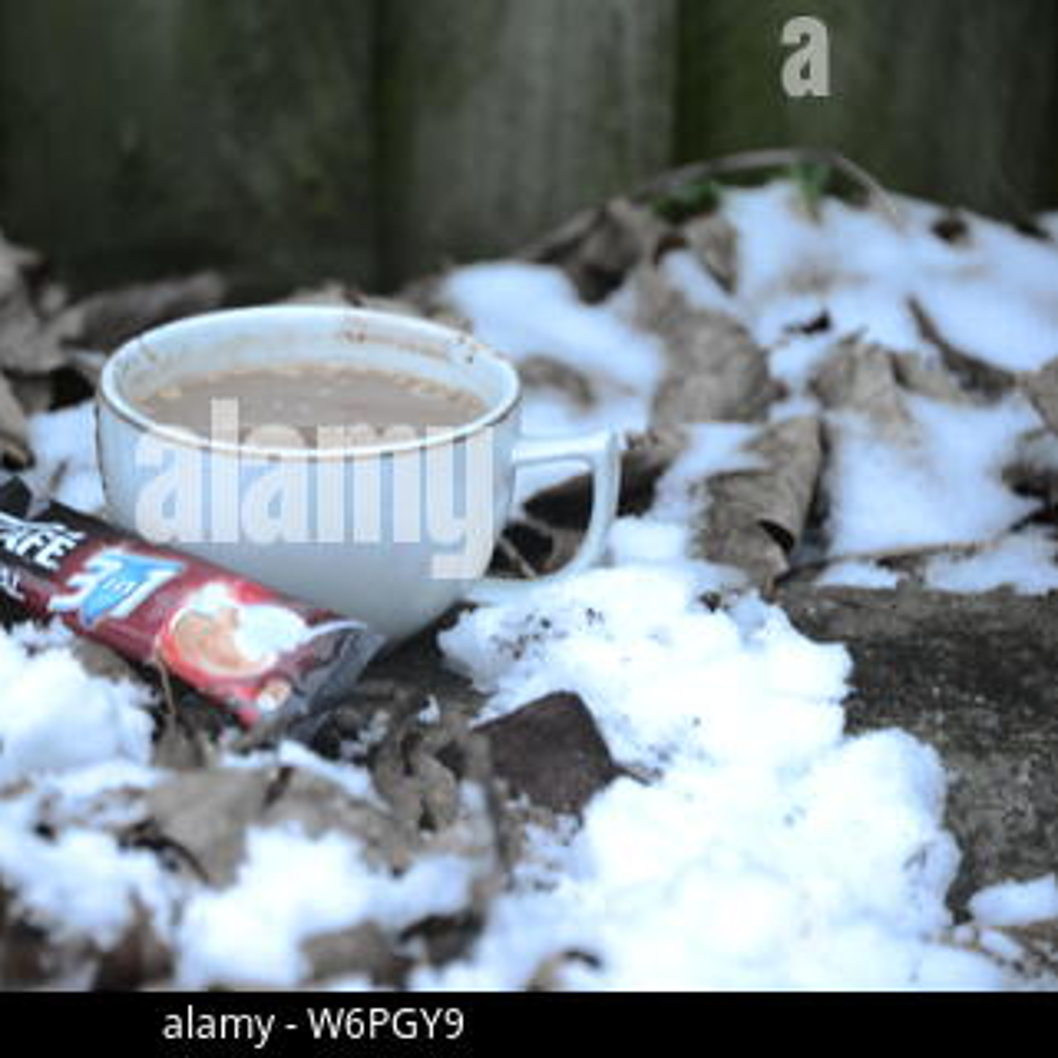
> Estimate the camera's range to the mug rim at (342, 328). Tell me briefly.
The depth of the mug rim at (342, 328) is 86.0 cm.
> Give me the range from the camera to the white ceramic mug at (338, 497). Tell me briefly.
Measured from the camera, the white ceramic mug at (338, 497) is 77.5 cm away.
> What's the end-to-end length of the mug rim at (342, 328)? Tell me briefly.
The real-world length of the mug rim at (342, 328) comes to approximately 10.9 cm.
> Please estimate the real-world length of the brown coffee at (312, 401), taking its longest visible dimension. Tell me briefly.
Taking its longest dimension, the brown coffee at (312, 401) measures about 8.8 cm.
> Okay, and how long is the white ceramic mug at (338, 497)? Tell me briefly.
Tip to tip, the white ceramic mug at (338, 497) measures about 12.4 cm.
